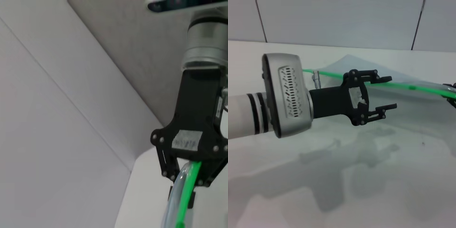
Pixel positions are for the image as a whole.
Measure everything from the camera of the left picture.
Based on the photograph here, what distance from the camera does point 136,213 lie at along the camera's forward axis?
0.598 m

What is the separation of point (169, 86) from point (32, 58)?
0.499 metres

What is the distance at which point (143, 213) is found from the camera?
58.1cm

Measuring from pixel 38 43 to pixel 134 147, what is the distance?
1.271 feet

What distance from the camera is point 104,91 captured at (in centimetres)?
87.2

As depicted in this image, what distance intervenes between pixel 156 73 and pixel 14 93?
53.7cm

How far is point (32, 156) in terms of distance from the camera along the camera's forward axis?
558mm

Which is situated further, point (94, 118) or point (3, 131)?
point (94, 118)

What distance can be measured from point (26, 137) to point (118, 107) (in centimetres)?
37.7

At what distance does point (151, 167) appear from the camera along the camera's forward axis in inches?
27.92

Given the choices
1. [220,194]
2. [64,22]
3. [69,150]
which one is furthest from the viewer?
[64,22]

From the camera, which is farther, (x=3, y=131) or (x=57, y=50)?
(x=57, y=50)

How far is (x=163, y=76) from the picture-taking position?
995 mm

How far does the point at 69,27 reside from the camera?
89.1cm

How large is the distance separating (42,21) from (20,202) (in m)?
0.496

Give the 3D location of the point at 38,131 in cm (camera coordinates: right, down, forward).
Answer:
(-15.3, 3.6, 59.7)

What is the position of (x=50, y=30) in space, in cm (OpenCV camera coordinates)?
(-17.3, -22.7, 79.9)

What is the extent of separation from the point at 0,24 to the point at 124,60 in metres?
0.451

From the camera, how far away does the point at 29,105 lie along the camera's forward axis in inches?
24.18

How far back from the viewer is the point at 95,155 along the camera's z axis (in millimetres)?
699

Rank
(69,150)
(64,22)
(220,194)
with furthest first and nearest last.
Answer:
(64,22) → (69,150) → (220,194)

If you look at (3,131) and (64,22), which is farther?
(64,22)

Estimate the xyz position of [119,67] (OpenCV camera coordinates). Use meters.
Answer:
(0.019, -0.166, 1.025)
